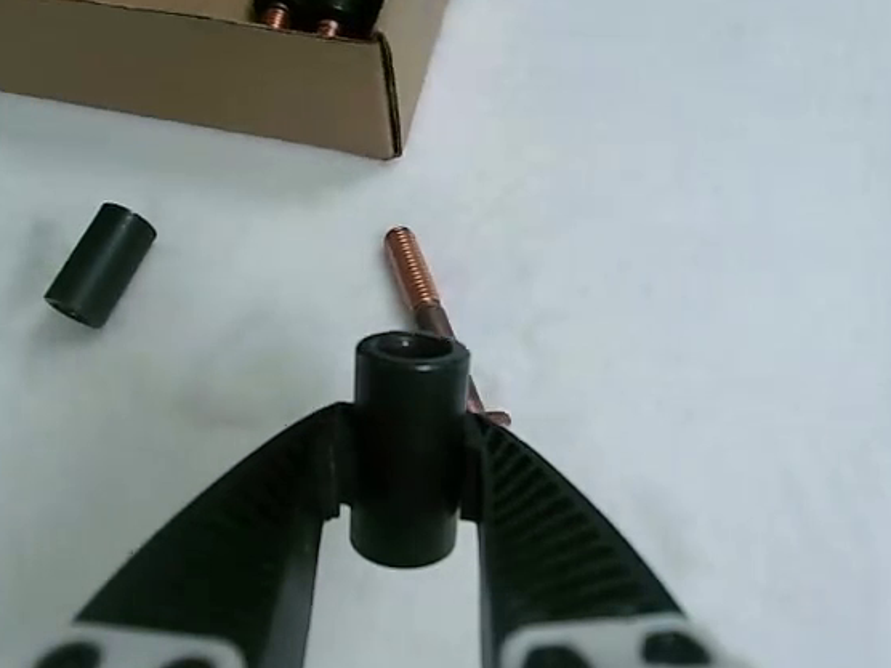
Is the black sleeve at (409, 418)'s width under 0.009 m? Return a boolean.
false
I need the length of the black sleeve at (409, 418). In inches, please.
1.7 in
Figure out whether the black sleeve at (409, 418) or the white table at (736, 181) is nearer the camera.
the black sleeve
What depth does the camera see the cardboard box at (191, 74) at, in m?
0.221 m
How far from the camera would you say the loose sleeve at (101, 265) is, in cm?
21.0 cm
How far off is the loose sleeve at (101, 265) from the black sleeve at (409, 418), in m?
0.131 m
